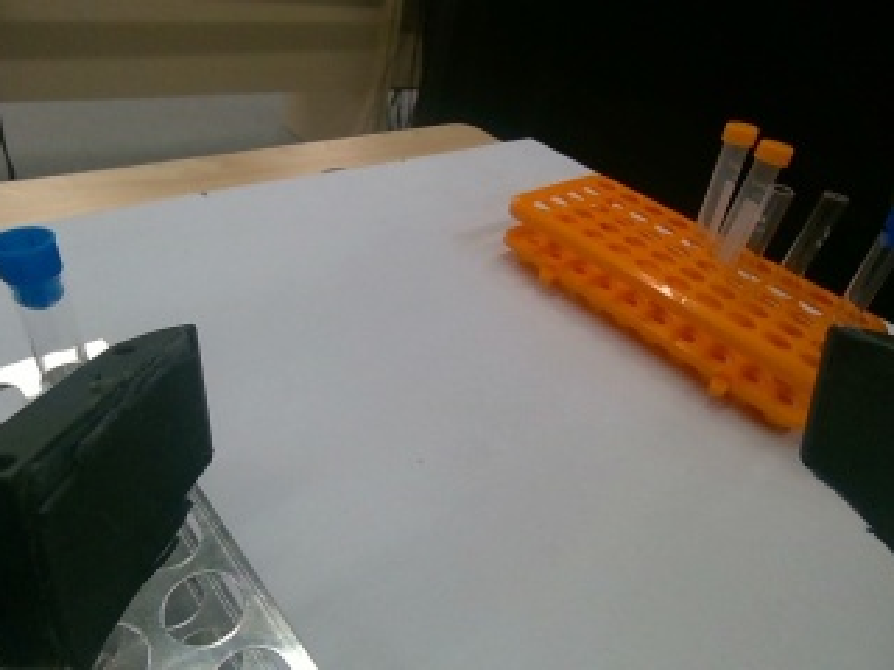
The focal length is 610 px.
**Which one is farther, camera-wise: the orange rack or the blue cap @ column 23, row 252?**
The orange rack.

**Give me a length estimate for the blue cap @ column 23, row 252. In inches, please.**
About 0.9 inches.

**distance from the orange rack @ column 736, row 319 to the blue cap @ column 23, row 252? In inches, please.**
About 14.2 inches.

